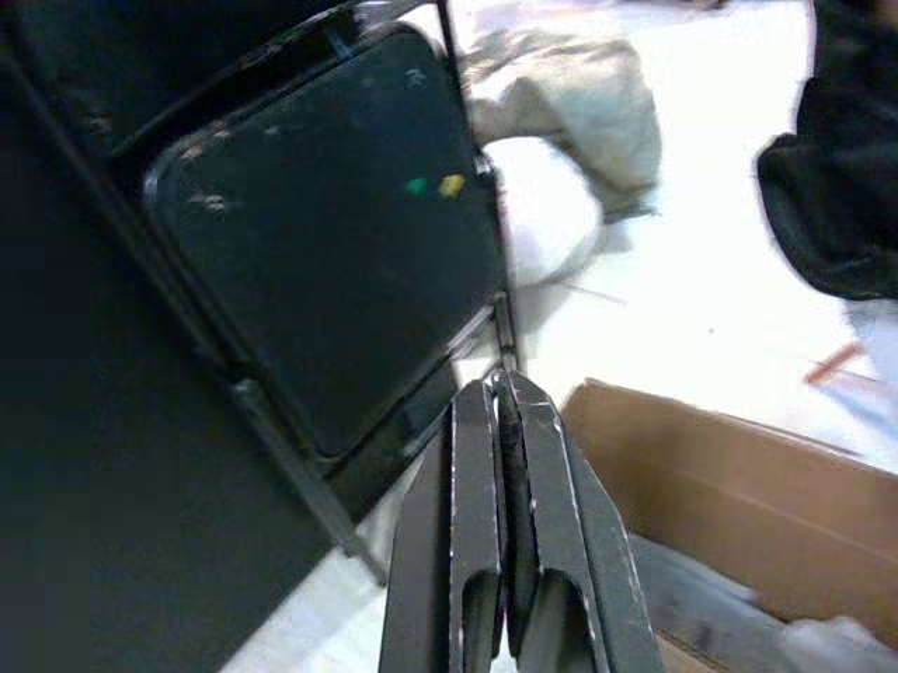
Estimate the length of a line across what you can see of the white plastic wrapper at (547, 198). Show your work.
Physical size: about 28.6 cm
Endpoints: (534, 137), (563, 273)
Size in the image = sqrt((563 - 534)^2 + (273 - 137)^2) = 139 px
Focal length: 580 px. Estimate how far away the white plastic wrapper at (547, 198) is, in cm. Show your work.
Depth = focal length * physical size / size in the image = 580 * 28.6 / 139 = 119.3 cm
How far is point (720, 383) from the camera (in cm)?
101.5
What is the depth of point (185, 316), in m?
0.493
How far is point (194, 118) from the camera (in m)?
0.462
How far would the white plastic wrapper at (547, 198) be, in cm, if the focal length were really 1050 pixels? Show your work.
Depth = focal length * physical size / size in the image = 1050 * 28.6 / 139 = 216.0 cm
